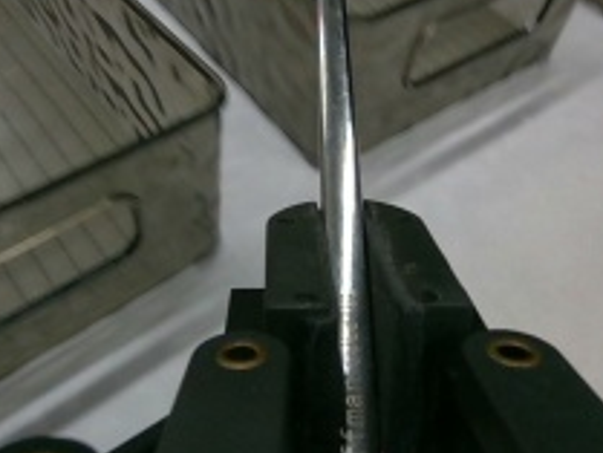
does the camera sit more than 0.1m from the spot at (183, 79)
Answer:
yes
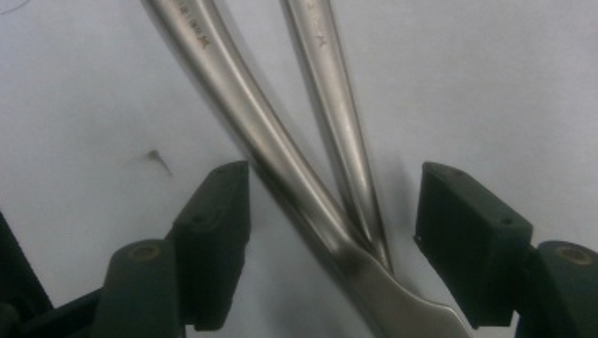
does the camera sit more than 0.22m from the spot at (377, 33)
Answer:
no
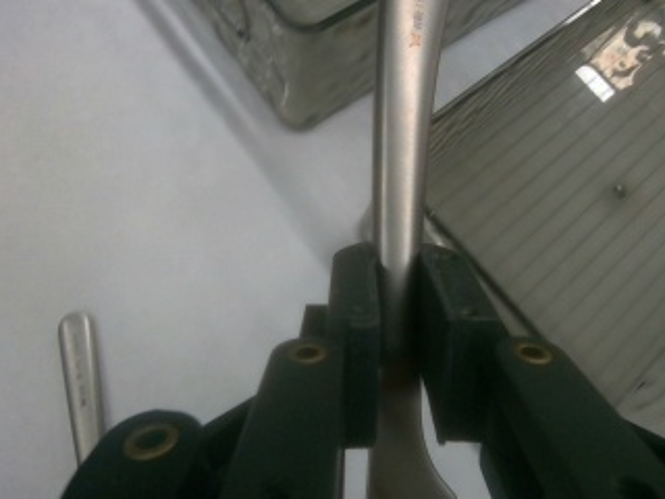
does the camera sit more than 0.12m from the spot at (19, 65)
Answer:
yes
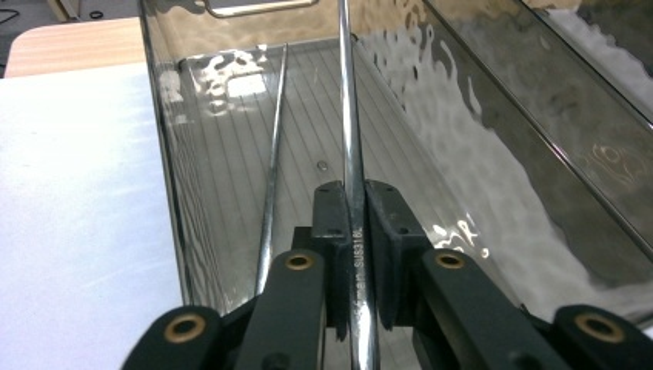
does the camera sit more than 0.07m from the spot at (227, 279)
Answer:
yes
